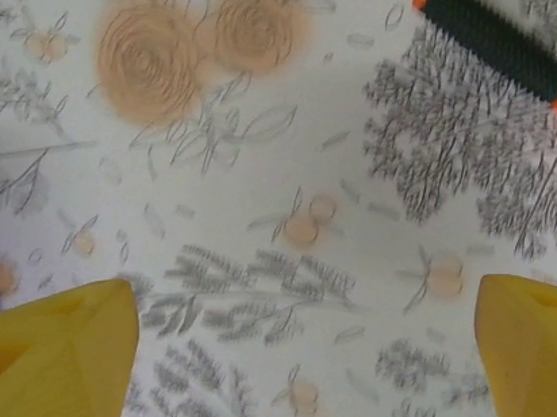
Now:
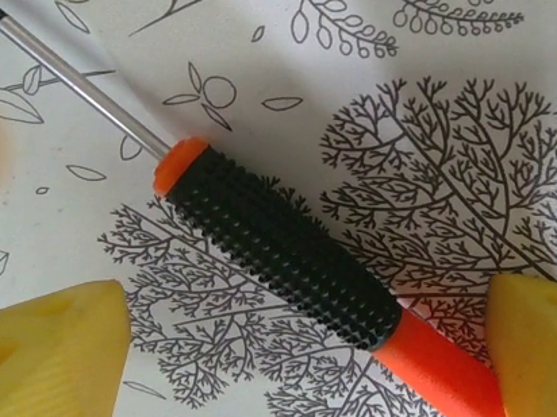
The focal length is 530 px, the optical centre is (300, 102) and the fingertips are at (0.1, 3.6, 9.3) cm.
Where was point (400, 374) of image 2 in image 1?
out of view
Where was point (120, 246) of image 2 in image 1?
[379, 90]
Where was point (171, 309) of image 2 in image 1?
[411, 136]
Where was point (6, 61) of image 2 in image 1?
out of view
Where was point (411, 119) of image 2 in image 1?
out of view
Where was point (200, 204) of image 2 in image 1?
[440, 13]
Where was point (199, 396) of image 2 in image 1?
[426, 209]
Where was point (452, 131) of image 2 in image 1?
out of view
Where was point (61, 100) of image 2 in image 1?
out of view
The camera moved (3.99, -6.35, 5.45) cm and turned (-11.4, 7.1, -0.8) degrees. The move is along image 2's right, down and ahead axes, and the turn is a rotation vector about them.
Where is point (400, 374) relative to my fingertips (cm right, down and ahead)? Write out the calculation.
In image 1: out of view, so can't triangulate
Depth ≈ 8.7 cm
Right of the camera = (x − centre x) × depth / focal length = (400 − 300) × 8.7 / 530 = 1.6 cm
Down from the camera = (y − centre y) × depth / focal length = (374 − 102) × 8.7 / 530 = 4.5 cm
From the fingertips = (right, down, depth) − fingertips = (1.6, 4.5, 8.7) − (0.1, 3.6, 9.3) = (1.5, 0.9, -0.6) cm
Between the fingers? yes
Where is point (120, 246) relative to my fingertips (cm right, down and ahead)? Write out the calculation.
In image 1: (379, 90)
Lens distortion: small
With the camera's turn undone = (379, 90) rotated by (11.4, -7.1, 0.8) degrees = (315, -16)
Disparity in y = -16 − 246 = -262 px
Pixels from centre = -16 − 102 = -118 px
Depth = (focal length × move down − pixels from centre × move ahead) / disparity = (530 × (-6.35) − (-118) × 5.45) / (-262) = (-3365.5 − (-643.1)) / (-262) = -2722.4 / (-262) = 10.4 cm
Right of the camera = (x − centre x) × depth / focal length = (120 − 300) × 10.4 / 530 = -3.5 cm
Down from the camera = (y − centre y) × depth / focal length = (246 − 102) × 10.4 / 530 = 2.8 cm
From the fingertips = (right, down, depth) − fingertips = (-3.5, 2.8, 10.4) − (0.1, 3.6, 9.3) = (-3.6, -0.8, 1.1) cm
Between the fingers? maybe
